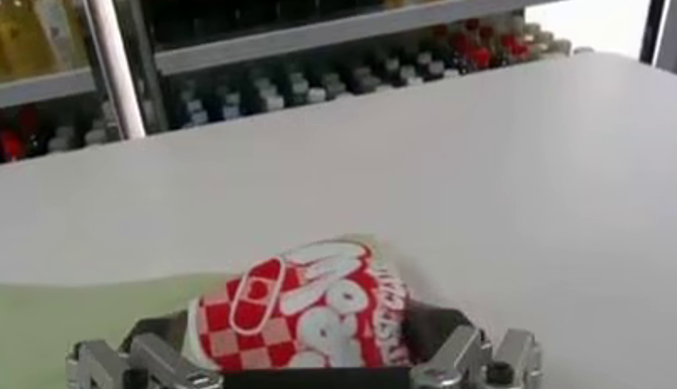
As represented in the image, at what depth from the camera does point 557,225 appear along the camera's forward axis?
1.023 feet

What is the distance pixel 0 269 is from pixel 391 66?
991 mm

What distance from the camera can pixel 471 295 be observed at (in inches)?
10.58

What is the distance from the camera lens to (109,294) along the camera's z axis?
27.0 cm

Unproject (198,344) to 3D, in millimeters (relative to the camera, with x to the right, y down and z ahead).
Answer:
(-59, 63, 230)

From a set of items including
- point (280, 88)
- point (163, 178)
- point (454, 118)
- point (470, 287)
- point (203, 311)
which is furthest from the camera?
point (280, 88)

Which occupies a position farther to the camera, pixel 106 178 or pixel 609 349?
pixel 106 178

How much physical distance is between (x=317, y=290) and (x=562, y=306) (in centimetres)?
11.2

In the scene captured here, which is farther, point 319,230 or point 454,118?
point 454,118

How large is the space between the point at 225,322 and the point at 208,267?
7.0cm

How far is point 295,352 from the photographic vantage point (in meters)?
0.22

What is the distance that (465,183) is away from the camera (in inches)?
14.06

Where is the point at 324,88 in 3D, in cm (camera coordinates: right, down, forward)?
(-3.2, -21.9, 114.9)

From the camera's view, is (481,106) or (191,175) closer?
(191,175)

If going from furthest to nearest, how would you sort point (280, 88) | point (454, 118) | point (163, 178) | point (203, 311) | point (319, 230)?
point (280, 88) > point (454, 118) > point (163, 178) > point (319, 230) > point (203, 311)

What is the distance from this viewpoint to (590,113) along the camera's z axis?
0.43m

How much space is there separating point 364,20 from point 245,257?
0.78m

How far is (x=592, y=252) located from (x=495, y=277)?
2.10 inches

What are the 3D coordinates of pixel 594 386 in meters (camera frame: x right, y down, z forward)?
(0.097, 0.074, 0.221)

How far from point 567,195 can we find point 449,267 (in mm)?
99

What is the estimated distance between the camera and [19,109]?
3.444 feet

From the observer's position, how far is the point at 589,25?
1797 millimetres

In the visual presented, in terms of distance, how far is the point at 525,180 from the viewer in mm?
354
